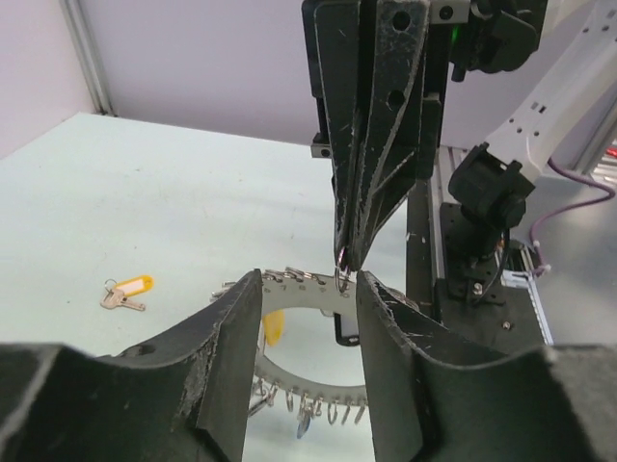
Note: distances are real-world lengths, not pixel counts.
[request] Distance of the point at (424, 274) relative to the point at (334, 304)? Reply in plain English.
[reply] Straight line: 0.355 m.
[request] Compare the depth of the point at (424, 274) and the point at (506, 176). Which is farther? Reply in plain English.
[reply] Probably the point at (424, 274).
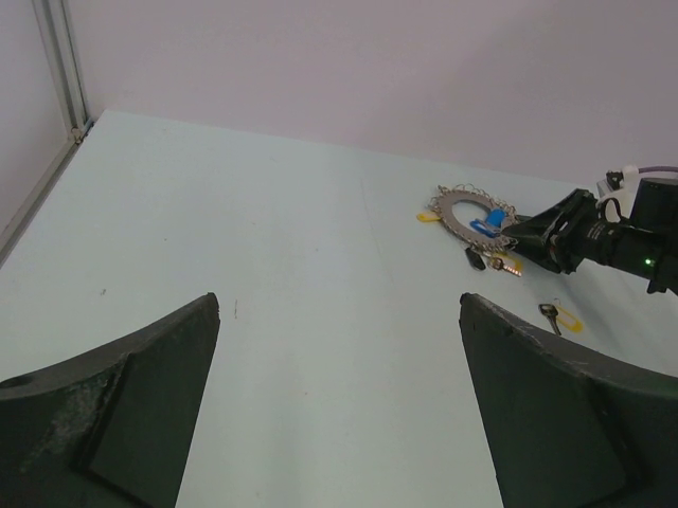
[request] Distance of the point at (56, 235) relative to the point at (512, 282)? Reply in plain English.
[reply] Straight line: 0.598 m.
[request] Compare the depth of the point at (54, 392) and the point at (56, 235). Which is farther? Reply in plain English.
[reply] Probably the point at (56, 235).
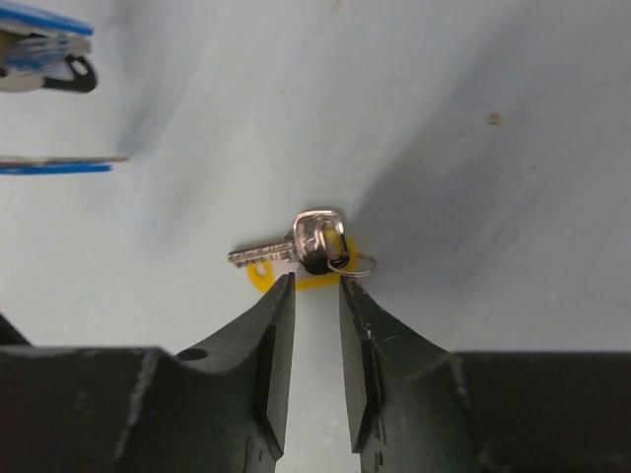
[request] Distance of the point at (274, 27) relative to the point at (40, 37)? Reply in plain English.
[reply] Straight line: 0.080 m.
[request] Compare the depth of the point at (40, 37) and the point at (247, 344). Which is farther? Reply in plain English.
[reply] Probably the point at (40, 37).
